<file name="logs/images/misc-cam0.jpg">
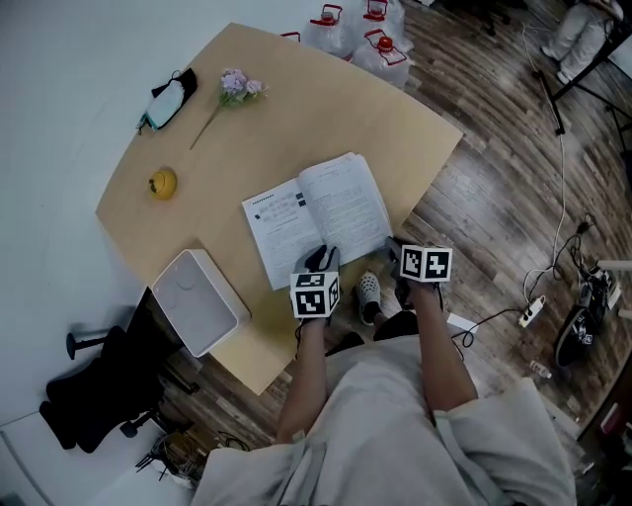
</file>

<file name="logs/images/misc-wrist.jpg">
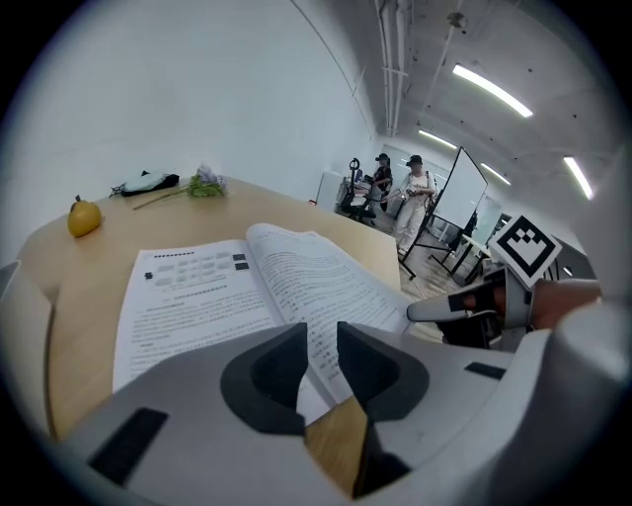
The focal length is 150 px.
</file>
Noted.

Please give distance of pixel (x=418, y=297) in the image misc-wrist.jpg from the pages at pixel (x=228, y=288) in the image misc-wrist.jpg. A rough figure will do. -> 1.9 meters
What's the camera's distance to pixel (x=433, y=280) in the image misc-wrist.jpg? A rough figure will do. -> It's about 1.9 meters away.
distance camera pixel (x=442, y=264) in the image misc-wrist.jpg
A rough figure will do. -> I'd estimate 2.3 meters.
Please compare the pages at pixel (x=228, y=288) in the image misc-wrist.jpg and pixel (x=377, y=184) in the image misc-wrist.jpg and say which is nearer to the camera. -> Closer: the pages at pixel (x=228, y=288) in the image misc-wrist.jpg
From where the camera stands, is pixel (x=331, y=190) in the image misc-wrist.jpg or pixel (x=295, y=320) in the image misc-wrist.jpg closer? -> The closer one is pixel (x=295, y=320) in the image misc-wrist.jpg.
